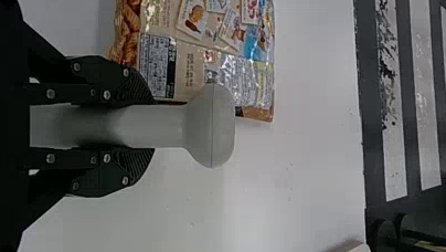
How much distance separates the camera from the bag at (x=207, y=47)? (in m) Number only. 0.262
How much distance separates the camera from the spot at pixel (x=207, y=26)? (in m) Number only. 0.259
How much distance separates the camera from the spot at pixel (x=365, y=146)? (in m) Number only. 1.873
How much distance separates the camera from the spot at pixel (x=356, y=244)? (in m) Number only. 0.436
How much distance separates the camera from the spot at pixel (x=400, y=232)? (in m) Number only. 2.031
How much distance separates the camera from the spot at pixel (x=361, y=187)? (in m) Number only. 0.477
